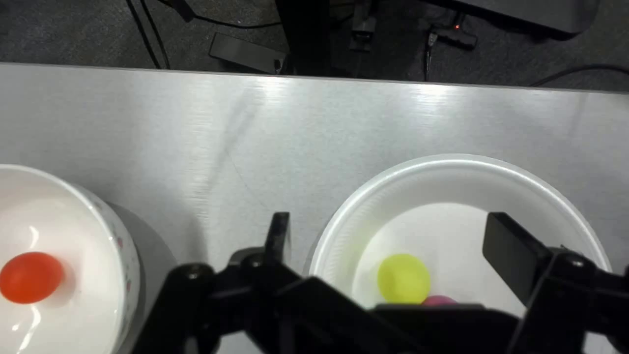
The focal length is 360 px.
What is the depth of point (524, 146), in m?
0.29
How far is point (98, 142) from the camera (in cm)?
31.8
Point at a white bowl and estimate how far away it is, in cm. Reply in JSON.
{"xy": [60, 222], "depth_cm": 30.2}
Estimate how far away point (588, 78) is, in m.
1.05
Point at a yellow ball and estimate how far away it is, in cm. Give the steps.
Position in the image: (403, 272)
Edge pixels: (377, 278), (429, 278)
Span in pixels = 429 - 377 = 52 px
Actual span: about 3.7 cm
Depth = focal length * actual span / span in pixels = 360 * 3.7 / 52 = 25.6 cm
